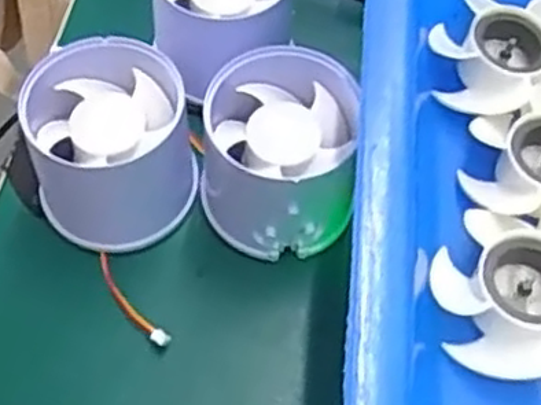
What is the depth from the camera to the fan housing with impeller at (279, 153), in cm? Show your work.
Edges: (277, 46), (277, 261)
Physical size parallel to the image plane ≈ 7.3 cm
Apparent size = 261 - 46 = 215 px
Focal length ≈ 880 px
Depth = focal length · physical size / apparent size = 880 · 7.3 / 215 = 29.9 cm
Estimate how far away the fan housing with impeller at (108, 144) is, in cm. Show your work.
Edges: (110, 36), (110, 253)
Physical size parallel to the image plane ≈ 7.4 cm
Apparent size = 253 - 36 = 217 px
Depth = focal length · physical size / apparent size = 880 · 7.4 / 217 = 30.0 cm
